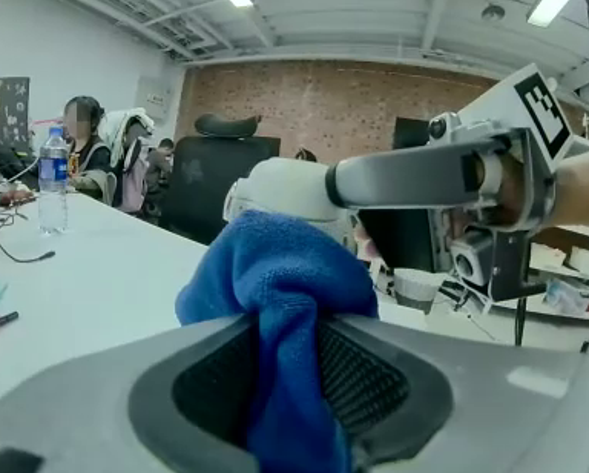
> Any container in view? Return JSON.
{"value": true}
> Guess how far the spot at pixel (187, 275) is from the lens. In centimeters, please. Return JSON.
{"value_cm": 38.4}
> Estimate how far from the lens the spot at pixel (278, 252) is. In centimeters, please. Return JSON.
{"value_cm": 9.7}
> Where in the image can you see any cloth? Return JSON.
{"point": [289, 335]}
